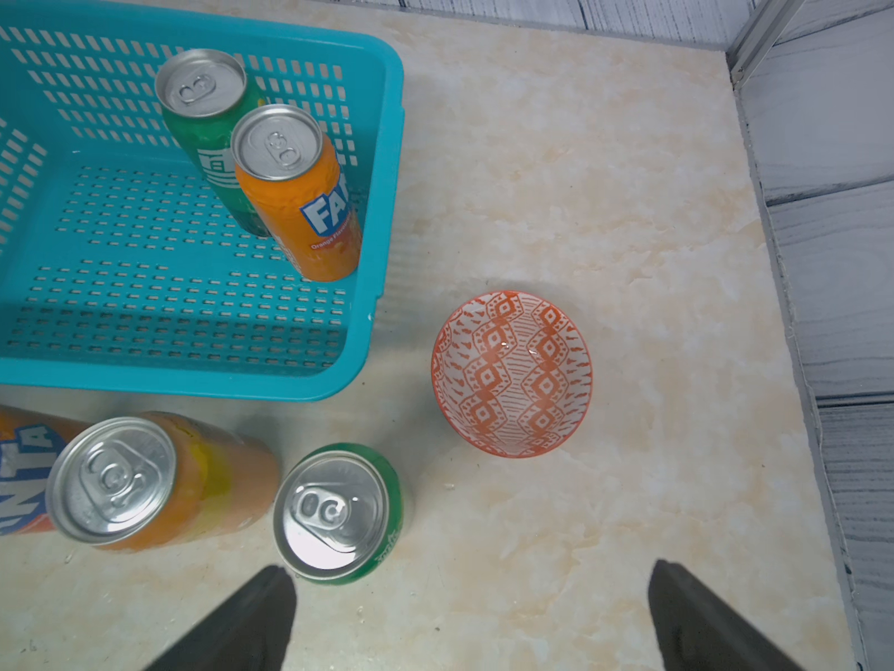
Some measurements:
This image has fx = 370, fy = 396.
pointing line of jaws within 3.1 cm of the patterned orange dish @ [512, 369]
Write 1 for yes and 0 for no.
Answer: 0
pointing line of jaws within 4 cm of the green can @ [341, 501]
Write 1 for yes and 0 for no.
Answer: 0
Tell me the distance from the camera to the orange can @ [289, 173].
Answer: ~22.5 cm
Going 10 cm along the direction the fingers point: short of the turquoise basket @ [110, 285] still? Write 1 for yes and 0 for no.
Answer: 1
